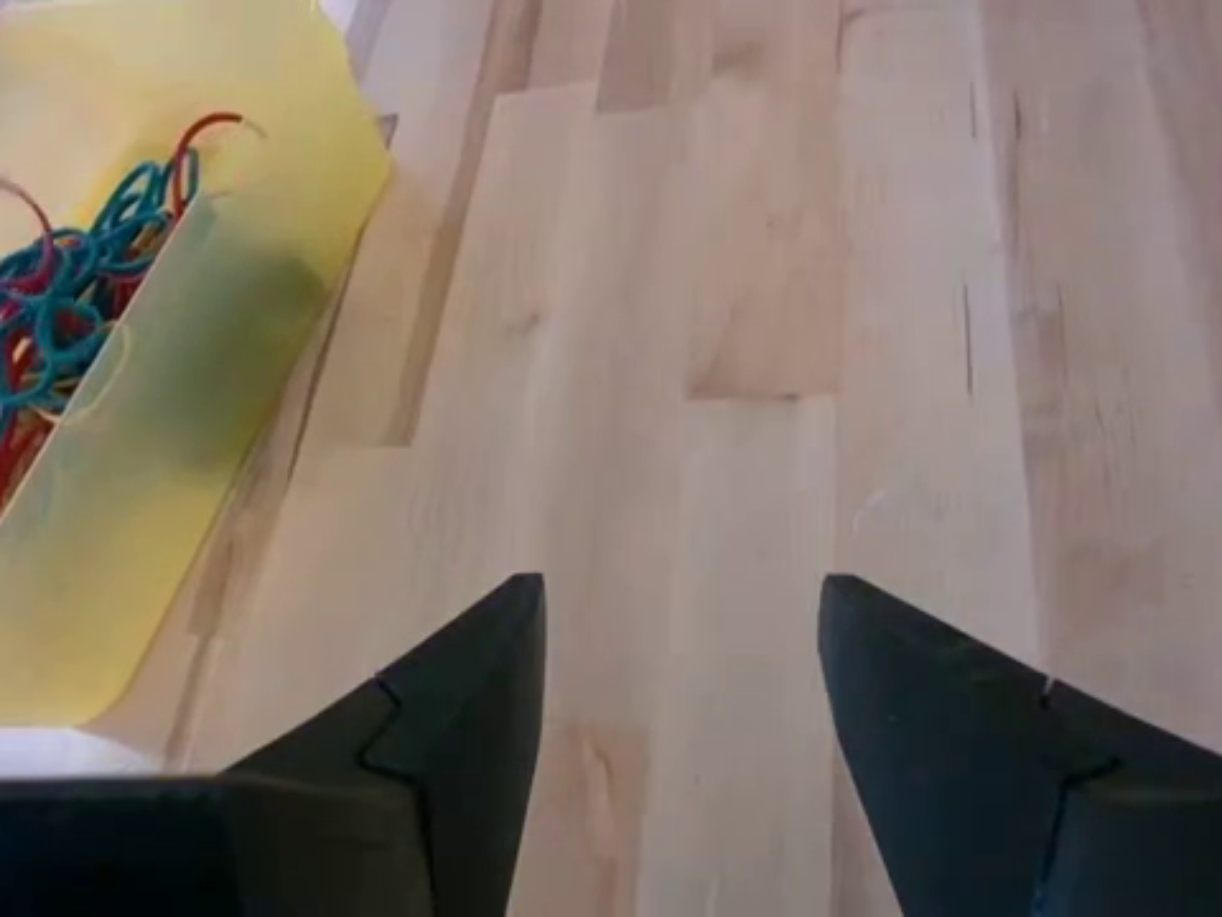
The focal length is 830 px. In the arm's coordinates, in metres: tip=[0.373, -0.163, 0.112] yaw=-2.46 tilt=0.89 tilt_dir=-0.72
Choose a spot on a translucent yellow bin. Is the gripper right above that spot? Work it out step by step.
Translucent yellow bin: pixel (75, 85)
Spot straight below the gripper: (743, 757)
Gap right in the picture ≈ -0.268 m
Gap up in the picture ≈ 0.287 m
Picture right, in the arm's axes = (cos(yaw), sin(yaw)) = (cos(-2.46), sin(-2.46)) = (-0.777, -0.630)
Picture up, in the arm's axes = (-sin(yaw), cos(yaw)) = (0.630, -0.777)
Move = gap right × picture right + gap up × picture up = -0.268 × (-0.777, -0.630) + 0.287 × (0.630, -0.777) = (0.389, -0.054) m
Target = tip + move = (0.373, -0.163) + (0.389, -0.054) = (0.762, -0.217) m
Distance to move = √(0.389² + (-0.054)²) = 0.393 m
Lined up (within 0.02 m)? 0.393 ≥ 0.02, so no
